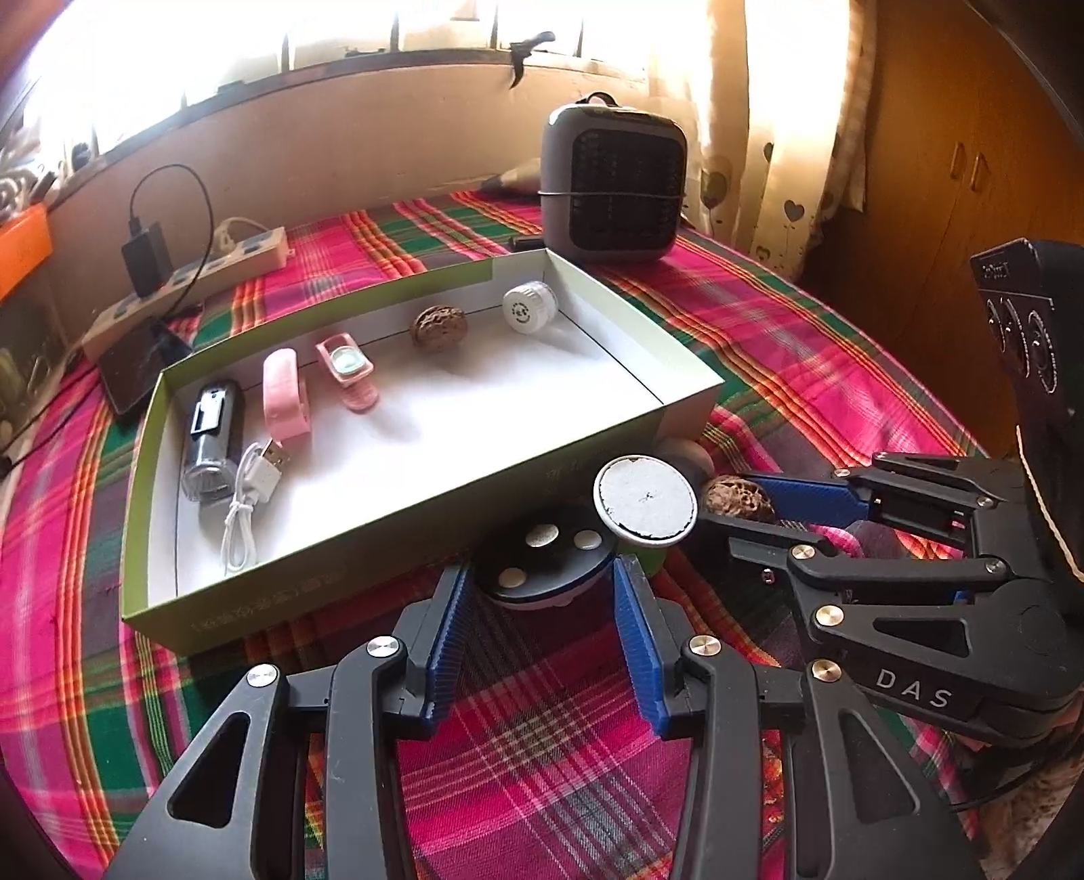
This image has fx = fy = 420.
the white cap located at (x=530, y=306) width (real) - 31mm
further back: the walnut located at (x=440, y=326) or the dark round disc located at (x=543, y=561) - the walnut
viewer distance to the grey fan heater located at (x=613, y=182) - 251mm
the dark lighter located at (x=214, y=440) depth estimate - 139mm
